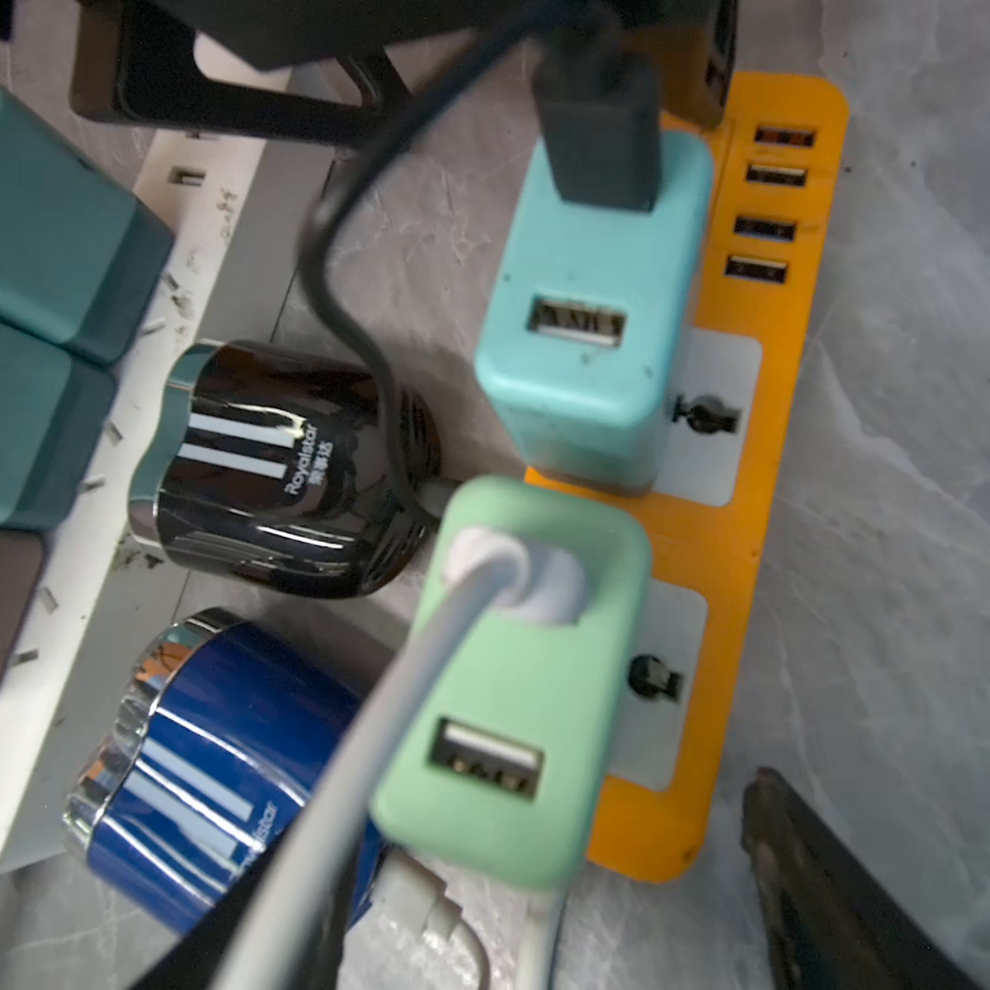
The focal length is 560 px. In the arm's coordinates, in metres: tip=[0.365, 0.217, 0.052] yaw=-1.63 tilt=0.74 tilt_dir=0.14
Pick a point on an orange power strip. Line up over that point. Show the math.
Orange power strip: at (778, 135)
Going straight down, the gripper lands at: (585, 757)
Offset right in the image ≈ 0.048 m
Offset up in the image ≈ 0.128 m
Image right, in the arm's axes = (cos(yaw), sin(yaw)) = (cos(-1.63), sin(-1.63)) = (-0.059, -0.998)
Image up, in the arm's axes = (-sin(yaw), cos(yaw)) = (0.998, -0.059)
Move = offset right · image right + offset up · image up = 0.048 · (-0.059, -0.998) + 0.128 · (0.998, -0.059) = (0.125, -0.055) m
Goal = tip + move = (0.365, 0.217) + (0.125, -0.055) = (0.490, 0.162) m
Distance to move = √(0.125² + (-0.055)²) = 0.137 m
Lined up before the move (within 0.02 m)? 0.137 ≥ 0.02, so no
